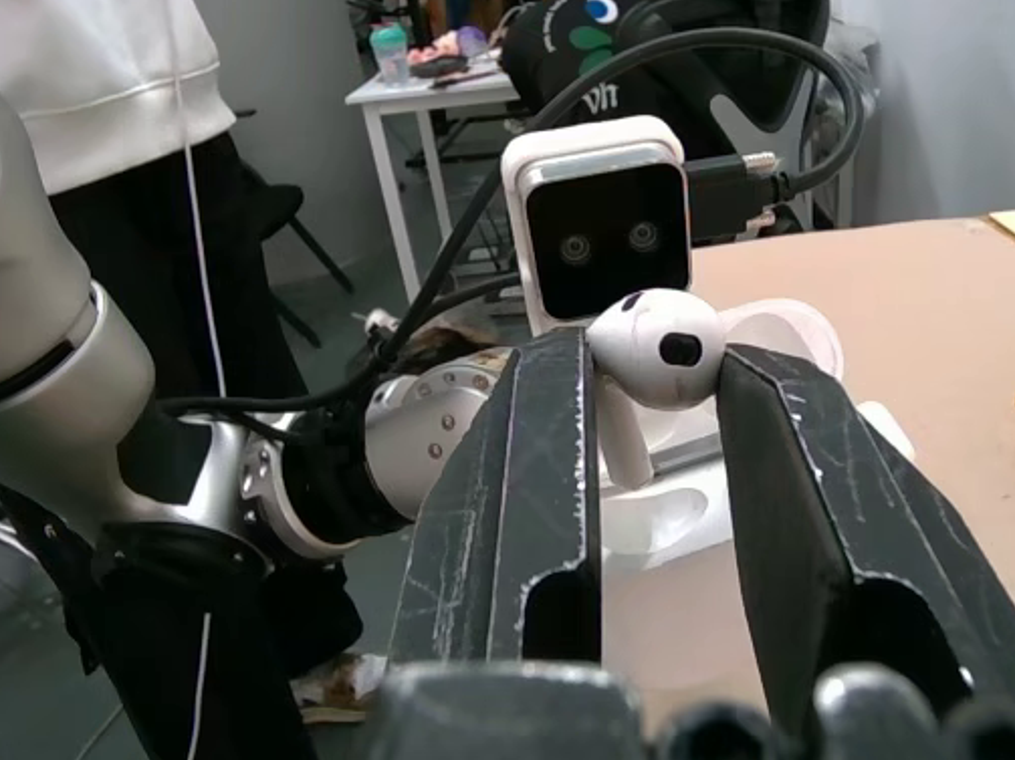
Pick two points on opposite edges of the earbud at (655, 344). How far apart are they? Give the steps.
Real size ~ 1.5 cm
Opposite edges: (655, 291), (655, 408)
Size in pixels = 408 - 291 = 117 px
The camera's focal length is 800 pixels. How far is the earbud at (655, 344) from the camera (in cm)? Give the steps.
Depth = focal length * real size / size in pixels = 800 * 1.5 / 117 = 10.3 cm
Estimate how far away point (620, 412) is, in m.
0.113
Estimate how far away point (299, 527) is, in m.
0.312
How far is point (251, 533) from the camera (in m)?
0.316
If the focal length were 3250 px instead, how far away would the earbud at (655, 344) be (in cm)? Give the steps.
Depth = focal length * real size / size in pixels = 3250 * 1.5 / 117 = 41.7 cm
